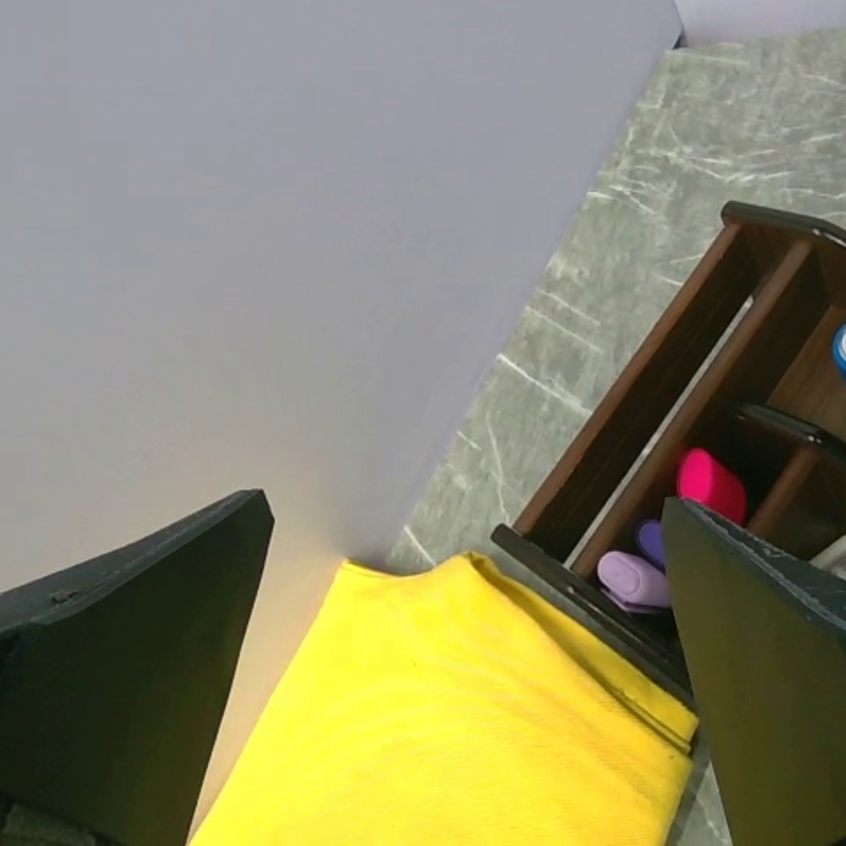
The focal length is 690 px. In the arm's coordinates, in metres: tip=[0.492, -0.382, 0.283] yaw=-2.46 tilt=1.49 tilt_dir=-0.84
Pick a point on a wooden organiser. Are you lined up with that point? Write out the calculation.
Wooden organiser: at (804, 272)
Going straight down, the gripper lands at: (755, 725)
Offset right in the picture ≈ 0.081 m
Offset up in the picture ≈ 0.149 m
Picture right, in the arm's axes = (cos(yaw), sin(yaw)) = (cos(-2.46), sin(-2.46)) = (-0.777, -0.630)
Picture up, in the arm's axes = (-sin(yaw), cos(yaw)) = (0.630, -0.777)
Move = offset right × picture right + offset up × picture up = 0.081 × (-0.777, -0.630) + 0.149 × (0.630, -0.777) = (0.031, -0.167) m
Goal = tip + move = (0.492, -0.382) + (0.031, -0.167) = (0.523, -0.549) m
Length of the move = √(0.031² + (-0.167)²) = 0.170 m
Lined up (within 0.02 m)? 0.170 ≥ 0.02, so no
